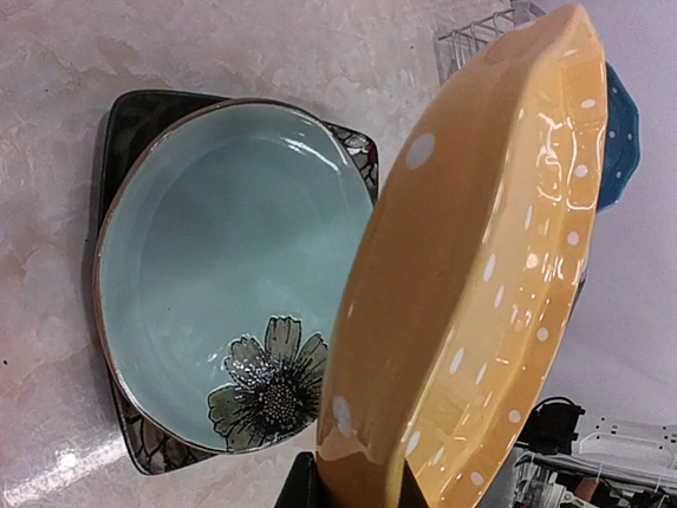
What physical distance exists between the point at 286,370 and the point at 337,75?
0.214 meters

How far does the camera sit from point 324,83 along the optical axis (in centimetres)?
28.7

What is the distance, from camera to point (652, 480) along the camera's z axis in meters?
0.645

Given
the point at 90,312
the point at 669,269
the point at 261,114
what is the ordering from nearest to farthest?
the point at 90,312, the point at 261,114, the point at 669,269

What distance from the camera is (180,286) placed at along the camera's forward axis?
7.76 inches

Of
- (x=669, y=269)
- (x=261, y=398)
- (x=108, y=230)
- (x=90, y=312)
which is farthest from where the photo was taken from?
(x=669, y=269)

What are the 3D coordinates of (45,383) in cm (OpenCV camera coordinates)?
(-14.2, 6.2, 16.0)

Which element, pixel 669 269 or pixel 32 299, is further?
pixel 669 269

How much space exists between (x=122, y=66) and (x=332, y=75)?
0.161 meters

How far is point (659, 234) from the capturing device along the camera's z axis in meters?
0.596

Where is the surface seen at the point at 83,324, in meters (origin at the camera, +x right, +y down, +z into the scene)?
(-0.125, 0.034, 0.176)

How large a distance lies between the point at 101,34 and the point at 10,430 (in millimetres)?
198

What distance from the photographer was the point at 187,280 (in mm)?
201

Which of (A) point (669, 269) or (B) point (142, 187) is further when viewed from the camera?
(A) point (669, 269)

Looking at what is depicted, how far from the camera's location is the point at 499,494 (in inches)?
31.08

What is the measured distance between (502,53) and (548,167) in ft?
0.358

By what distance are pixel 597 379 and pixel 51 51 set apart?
0.958 meters

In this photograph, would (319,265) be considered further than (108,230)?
Yes

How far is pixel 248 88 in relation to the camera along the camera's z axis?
23.9 centimetres

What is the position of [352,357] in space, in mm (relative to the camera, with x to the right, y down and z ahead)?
(2, 18, 70)

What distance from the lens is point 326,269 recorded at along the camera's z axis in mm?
275

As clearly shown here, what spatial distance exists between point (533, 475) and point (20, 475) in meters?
1.310

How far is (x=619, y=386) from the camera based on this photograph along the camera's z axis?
27.42 inches
